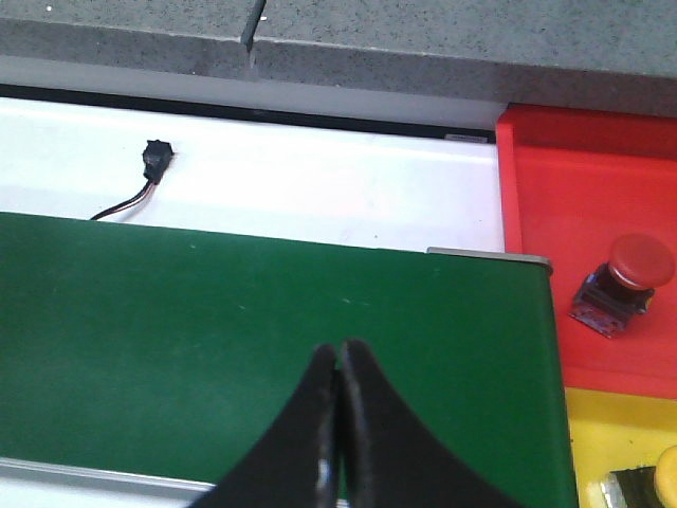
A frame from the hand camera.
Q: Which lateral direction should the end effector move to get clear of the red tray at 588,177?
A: left
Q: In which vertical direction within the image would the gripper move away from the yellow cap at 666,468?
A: up
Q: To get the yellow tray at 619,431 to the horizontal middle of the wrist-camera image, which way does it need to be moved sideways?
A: left
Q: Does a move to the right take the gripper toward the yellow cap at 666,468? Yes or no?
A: yes
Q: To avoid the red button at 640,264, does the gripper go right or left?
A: left
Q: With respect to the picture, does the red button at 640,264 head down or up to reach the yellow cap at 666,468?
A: down
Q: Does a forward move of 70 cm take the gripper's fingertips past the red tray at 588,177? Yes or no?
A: yes
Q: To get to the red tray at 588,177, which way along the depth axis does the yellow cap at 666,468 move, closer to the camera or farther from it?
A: farther
